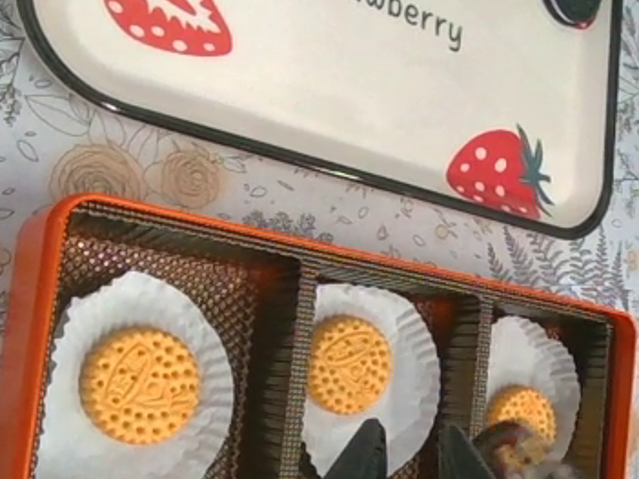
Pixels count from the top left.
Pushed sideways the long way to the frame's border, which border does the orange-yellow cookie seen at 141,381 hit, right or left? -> right
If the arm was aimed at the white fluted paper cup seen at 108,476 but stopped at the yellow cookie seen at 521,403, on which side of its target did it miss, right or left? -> right
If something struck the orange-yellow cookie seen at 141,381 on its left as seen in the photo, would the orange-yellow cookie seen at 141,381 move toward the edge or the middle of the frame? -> the middle
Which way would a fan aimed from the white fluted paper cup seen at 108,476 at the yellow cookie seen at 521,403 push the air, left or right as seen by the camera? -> right
